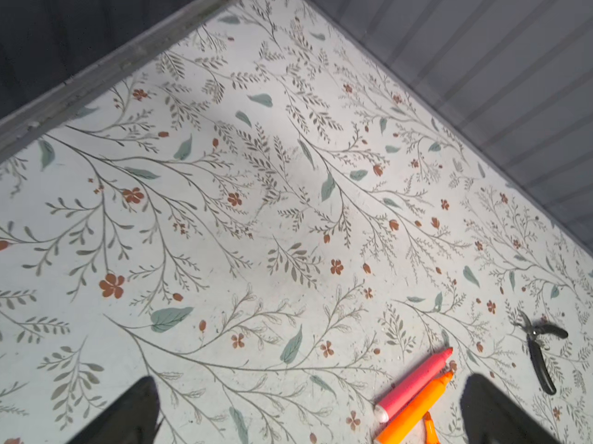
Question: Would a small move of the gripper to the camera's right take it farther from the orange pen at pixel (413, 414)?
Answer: no

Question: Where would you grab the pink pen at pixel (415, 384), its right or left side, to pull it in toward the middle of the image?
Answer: left

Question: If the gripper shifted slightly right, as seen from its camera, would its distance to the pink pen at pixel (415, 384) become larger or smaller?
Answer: smaller

